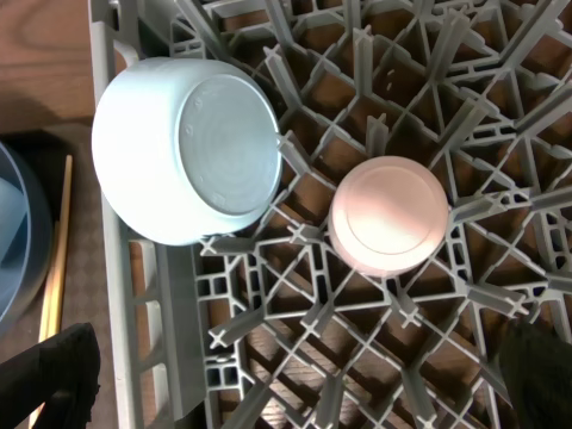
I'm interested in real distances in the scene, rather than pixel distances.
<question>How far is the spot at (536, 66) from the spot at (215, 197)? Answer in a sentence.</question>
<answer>distance from the spot at (536, 66) to the spot at (215, 197) is roughly 25.0 centimeters</answer>
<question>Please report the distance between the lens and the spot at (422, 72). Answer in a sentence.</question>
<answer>Along the camera's viewing axis, the spot at (422, 72) is 28.2 centimeters out.</answer>
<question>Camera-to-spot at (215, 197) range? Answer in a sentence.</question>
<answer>In camera coordinates, the spot at (215, 197) has a depth of 21.0 centimeters.</answer>
